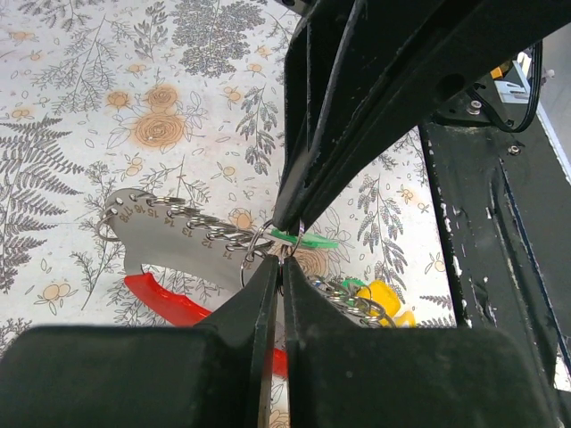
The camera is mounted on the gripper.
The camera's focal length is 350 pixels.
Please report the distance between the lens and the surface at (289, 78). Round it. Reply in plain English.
The distance from the camera to the surface at (289, 78) comes out to 15 centimetres.
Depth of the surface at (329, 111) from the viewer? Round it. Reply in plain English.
The picture puts the surface at (329, 111) at a depth of 11 centimetres.
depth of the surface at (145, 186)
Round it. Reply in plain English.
The surface at (145, 186) lies at roughly 27 centimetres from the camera.
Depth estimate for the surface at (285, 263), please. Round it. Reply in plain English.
The surface at (285, 263) sits 13 centimetres from the camera.
